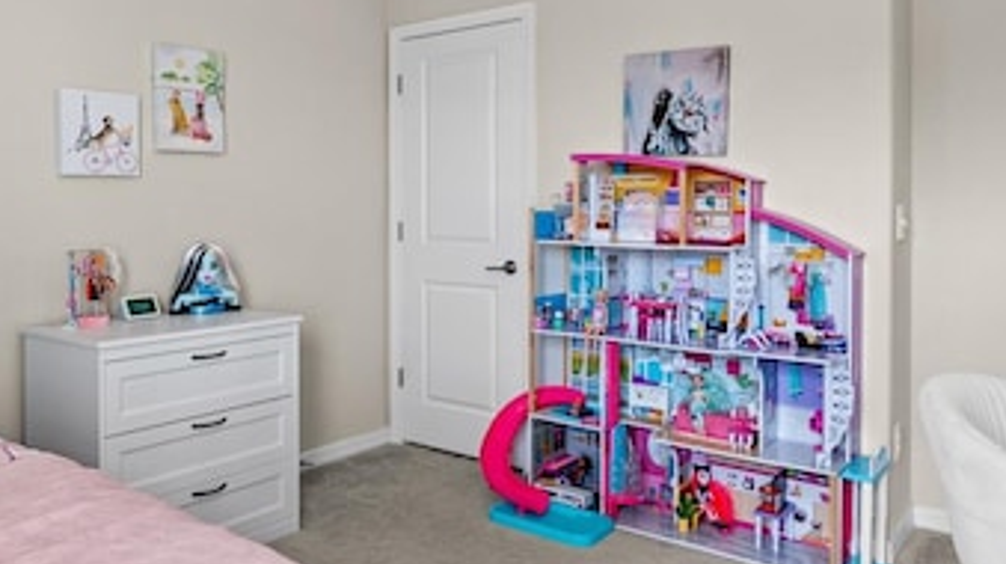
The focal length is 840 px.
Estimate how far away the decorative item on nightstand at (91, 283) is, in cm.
317.4
